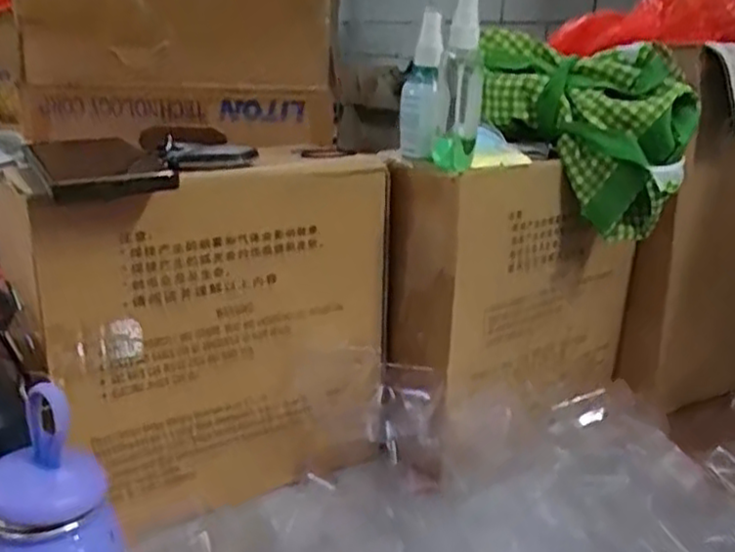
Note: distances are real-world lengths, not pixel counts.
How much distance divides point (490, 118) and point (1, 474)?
1.627 feet

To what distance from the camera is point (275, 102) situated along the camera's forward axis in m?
0.768

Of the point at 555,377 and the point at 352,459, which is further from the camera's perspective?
the point at 555,377

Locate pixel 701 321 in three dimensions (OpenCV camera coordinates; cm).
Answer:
(35.8, 4.9, 79.9)

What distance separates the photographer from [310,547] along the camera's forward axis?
562mm

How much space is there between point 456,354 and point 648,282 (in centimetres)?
26.1

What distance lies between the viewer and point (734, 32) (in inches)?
29.92

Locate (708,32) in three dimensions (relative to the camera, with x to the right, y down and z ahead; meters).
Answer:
(0.347, -0.248, 0.761)

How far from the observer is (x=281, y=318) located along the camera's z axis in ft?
1.940

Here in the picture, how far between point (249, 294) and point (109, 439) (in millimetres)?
146

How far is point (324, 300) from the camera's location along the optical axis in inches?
23.91

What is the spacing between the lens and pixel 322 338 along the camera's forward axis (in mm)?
616

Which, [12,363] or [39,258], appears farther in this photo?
[39,258]

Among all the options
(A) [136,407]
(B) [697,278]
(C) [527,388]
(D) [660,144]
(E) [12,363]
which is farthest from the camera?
(B) [697,278]

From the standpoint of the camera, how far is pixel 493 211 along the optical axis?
0.614 meters

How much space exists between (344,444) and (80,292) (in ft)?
0.855

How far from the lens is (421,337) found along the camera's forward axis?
61.9cm

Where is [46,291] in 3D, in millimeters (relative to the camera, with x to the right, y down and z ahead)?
(-214, 10, 494)

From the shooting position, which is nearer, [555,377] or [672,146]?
[672,146]

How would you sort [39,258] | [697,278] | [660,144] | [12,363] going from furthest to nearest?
[697,278], [660,144], [39,258], [12,363]

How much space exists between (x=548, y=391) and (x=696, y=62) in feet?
1.146

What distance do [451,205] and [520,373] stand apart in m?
0.201

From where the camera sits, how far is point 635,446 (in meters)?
0.586
